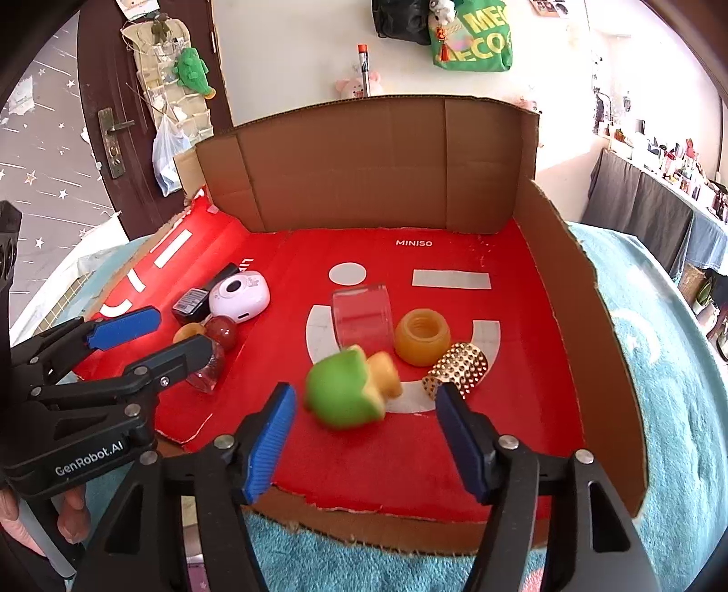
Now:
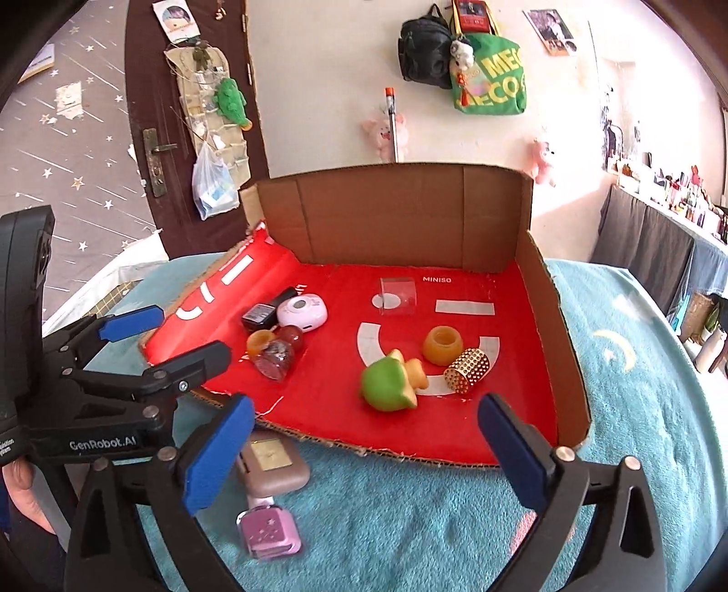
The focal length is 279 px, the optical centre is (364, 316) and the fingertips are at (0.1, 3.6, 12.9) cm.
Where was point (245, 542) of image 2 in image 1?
out of view
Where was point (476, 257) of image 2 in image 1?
[463, 215]
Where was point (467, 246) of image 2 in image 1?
[451, 201]
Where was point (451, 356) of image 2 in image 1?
[433, 353]
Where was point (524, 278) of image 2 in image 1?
[528, 241]
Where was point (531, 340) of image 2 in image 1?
[544, 324]
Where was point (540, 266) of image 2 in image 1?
[558, 225]
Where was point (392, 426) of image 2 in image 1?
[348, 452]
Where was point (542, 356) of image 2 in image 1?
[560, 346]
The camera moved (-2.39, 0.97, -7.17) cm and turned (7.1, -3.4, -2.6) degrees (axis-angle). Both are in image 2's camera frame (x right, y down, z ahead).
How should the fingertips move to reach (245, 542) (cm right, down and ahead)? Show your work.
Match in image 1: out of view, so can't triangulate
Estimated depth ≈ 11.8 cm
Right of the camera ≈ -7.4 cm
Down from the camera ≈ 13.9 cm
From the fingertips = (right, down, depth) − fingertips = (-7.4, 13.9, 11.8) − (0.1, 3.6, 12.9) = (-7.5, 10.3, -1.1) cm
Would closing now pinch that exact spot? no
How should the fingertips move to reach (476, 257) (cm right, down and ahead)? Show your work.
Match in image 1: (463, 215)
Lens distortion: small
With the camera's turn undone = (463, 215) rotated by (-7.1, 3.4, 2.6) degrees = (482, 256)
Shift in x = 482 − 476 = 6 px, too small to triangulate
Estimated depth ≈ 32.5 cm
Right of the camera ≈ 13.9 cm
Down from the camera ≈ -7.3 cm
From the fingertips = (right, down, depth) − fingertips = (13.9, -7.3, 32.5) − (0.1, 3.6, 12.9) = (13.8, -10.9, 19.6) cm
Would closing now pinch that exact spot? no
